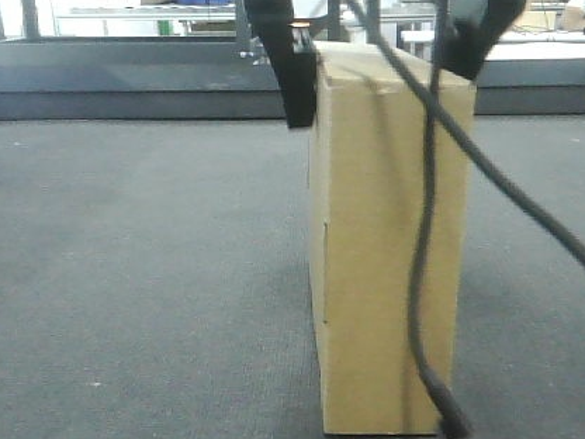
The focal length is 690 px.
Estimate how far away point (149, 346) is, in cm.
40.7
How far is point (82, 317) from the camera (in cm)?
44.8
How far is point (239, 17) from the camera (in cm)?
31.8
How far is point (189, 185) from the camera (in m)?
0.749
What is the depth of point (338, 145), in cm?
25.8
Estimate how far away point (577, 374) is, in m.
0.364
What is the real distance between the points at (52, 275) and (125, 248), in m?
0.070
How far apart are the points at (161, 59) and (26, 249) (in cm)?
136.7
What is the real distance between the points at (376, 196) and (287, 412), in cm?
12.4
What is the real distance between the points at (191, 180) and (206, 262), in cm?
24.7
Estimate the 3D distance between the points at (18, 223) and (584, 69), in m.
0.795
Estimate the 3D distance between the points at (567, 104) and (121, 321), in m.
0.818
